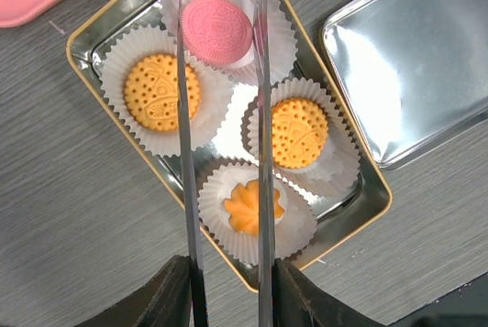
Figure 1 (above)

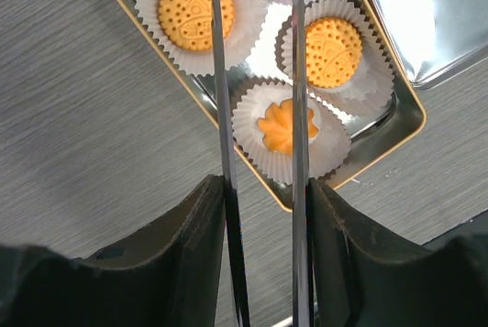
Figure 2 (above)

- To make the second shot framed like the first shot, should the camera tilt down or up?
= up
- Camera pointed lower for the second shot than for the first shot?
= yes
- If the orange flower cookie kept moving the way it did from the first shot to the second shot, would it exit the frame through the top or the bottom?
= the top
